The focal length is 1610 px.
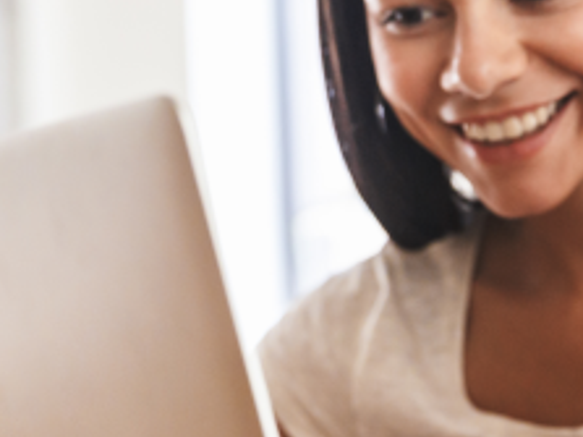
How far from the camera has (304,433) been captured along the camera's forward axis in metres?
1.50

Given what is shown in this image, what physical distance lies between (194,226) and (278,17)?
10.3 feet

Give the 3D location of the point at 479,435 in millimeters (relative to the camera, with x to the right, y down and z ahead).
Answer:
(164, 190, 1399)

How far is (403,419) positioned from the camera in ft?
4.72

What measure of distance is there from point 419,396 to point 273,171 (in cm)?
214

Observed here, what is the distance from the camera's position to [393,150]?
1.52 metres

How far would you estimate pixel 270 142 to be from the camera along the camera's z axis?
11.7ft

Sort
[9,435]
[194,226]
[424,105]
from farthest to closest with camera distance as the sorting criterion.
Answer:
1. [424,105]
2. [9,435]
3. [194,226]

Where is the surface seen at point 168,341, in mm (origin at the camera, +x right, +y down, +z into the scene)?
(-41, 41, 547)

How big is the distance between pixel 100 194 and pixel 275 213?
298cm

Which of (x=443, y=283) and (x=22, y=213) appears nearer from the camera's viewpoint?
(x=22, y=213)

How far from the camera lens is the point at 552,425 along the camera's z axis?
140 cm

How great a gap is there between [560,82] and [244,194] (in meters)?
2.15

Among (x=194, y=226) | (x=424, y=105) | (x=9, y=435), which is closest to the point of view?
(x=194, y=226)

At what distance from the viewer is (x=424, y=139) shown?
1446mm

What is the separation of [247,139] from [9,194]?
2.91 metres

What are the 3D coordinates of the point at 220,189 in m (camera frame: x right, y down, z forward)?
(-0.15, -0.06, 3.47)

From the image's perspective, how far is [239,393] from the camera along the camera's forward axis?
526 mm

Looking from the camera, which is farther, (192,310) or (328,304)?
(328,304)

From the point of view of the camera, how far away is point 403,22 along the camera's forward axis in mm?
1389

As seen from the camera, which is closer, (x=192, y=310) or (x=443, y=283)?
(x=192, y=310)

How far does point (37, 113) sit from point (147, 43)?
30 centimetres

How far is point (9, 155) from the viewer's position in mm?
590
